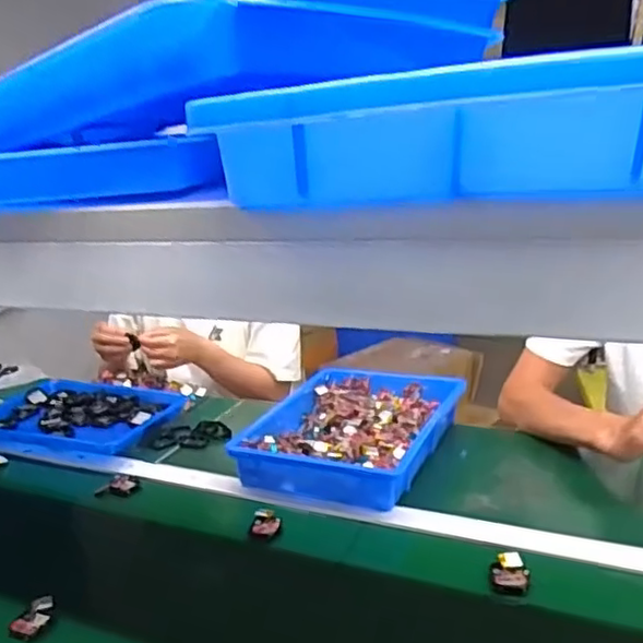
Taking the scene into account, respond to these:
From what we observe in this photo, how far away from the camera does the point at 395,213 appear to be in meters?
0.304

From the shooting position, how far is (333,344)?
109.86 inches

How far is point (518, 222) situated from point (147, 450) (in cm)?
82.3

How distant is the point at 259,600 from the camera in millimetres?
748

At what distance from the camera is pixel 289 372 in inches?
52.25

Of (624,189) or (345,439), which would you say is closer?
(624,189)

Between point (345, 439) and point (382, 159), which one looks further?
point (345, 439)

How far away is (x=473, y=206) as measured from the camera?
292 millimetres

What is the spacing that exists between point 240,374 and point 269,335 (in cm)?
9.6

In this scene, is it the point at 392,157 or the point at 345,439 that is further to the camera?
the point at 345,439

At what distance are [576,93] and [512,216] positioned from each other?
4.4 centimetres

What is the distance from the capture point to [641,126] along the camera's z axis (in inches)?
10.36

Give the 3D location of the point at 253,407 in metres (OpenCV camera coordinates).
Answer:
(-0.124, 0.161, 1.192)

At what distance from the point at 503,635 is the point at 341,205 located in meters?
0.666

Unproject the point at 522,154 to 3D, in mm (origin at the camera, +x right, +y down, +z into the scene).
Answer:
(69, -54, 279)

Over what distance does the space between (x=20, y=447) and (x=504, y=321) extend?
894 millimetres

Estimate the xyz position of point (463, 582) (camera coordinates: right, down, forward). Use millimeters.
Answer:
(166, 310, 772)

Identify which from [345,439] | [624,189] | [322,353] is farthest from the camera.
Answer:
[322,353]

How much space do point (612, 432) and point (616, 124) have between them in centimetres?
68.2

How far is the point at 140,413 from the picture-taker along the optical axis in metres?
1.044

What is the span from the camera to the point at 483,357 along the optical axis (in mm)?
2616

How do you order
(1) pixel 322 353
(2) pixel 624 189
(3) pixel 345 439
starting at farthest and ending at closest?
(1) pixel 322 353
(3) pixel 345 439
(2) pixel 624 189

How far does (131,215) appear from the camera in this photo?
1.180 feet
